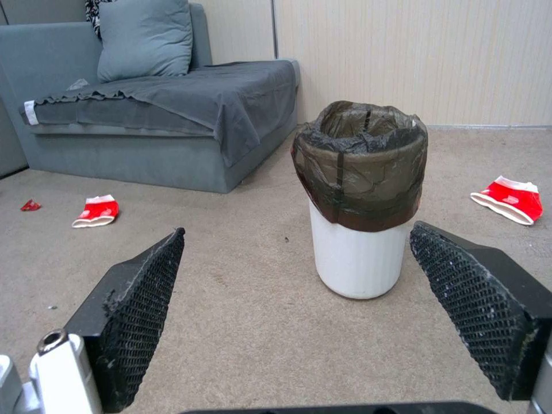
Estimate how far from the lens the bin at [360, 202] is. It's 48.5 cm away.
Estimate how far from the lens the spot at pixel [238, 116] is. It's 100.6 cm away.
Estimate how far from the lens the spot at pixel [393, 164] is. It's 46.5 cm away.
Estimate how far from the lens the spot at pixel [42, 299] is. It's 70.2 cm away.
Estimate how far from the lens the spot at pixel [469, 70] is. It's 131.6 cm away.
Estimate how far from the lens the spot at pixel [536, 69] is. It's 122.3 cm away.
